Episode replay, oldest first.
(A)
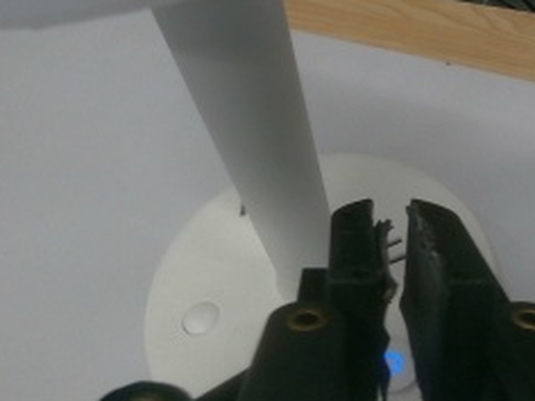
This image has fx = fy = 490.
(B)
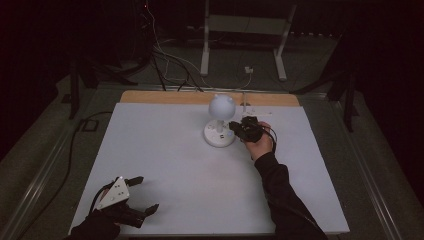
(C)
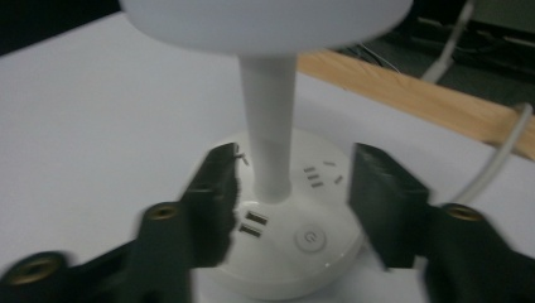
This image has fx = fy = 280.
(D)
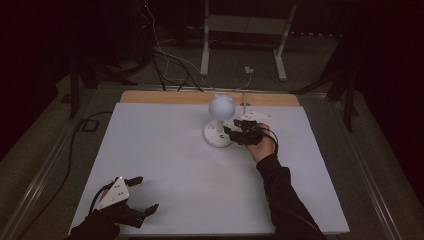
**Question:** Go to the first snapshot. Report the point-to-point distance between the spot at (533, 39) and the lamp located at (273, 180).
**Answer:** 259mm

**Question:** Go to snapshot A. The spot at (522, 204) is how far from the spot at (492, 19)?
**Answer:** 182mm

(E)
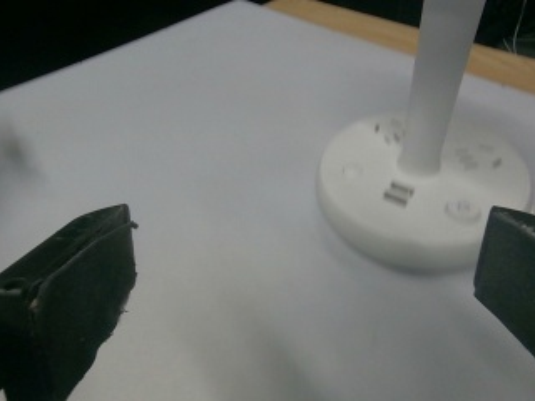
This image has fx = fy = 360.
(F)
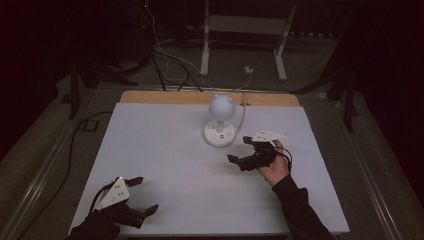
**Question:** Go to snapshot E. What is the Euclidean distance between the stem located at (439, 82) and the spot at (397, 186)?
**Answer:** 59mm

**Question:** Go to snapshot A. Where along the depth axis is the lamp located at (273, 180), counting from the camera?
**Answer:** 117mm

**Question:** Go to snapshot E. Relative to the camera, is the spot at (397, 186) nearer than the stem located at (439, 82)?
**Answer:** no

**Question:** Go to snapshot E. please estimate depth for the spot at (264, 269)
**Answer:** 212mm

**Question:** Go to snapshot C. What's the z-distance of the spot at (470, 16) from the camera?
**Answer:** 1358mm

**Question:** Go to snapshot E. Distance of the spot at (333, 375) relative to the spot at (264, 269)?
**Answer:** 68mm

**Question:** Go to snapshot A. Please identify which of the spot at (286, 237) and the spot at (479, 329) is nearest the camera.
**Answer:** the spot at (479, 329)

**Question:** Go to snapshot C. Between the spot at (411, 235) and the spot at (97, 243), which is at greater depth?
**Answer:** the spot at (97, 243)

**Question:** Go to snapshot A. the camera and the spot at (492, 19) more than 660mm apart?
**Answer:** no

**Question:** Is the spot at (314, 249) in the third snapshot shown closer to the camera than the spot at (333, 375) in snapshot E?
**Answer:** yes

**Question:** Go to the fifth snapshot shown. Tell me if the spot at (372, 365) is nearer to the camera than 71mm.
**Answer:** no

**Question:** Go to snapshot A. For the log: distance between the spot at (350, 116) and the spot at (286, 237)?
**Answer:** 136mm

